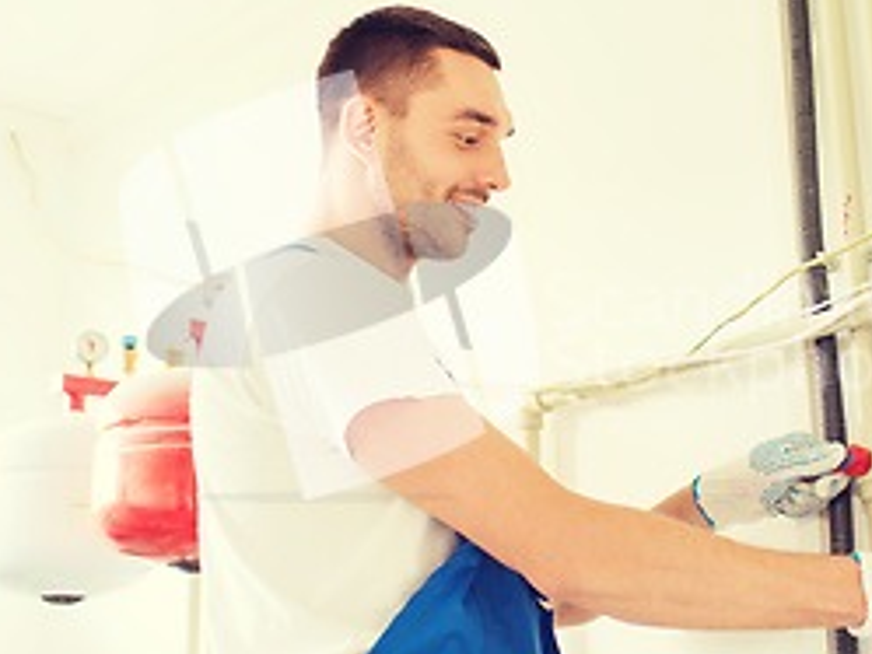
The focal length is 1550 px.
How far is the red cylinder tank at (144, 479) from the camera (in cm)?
241.0
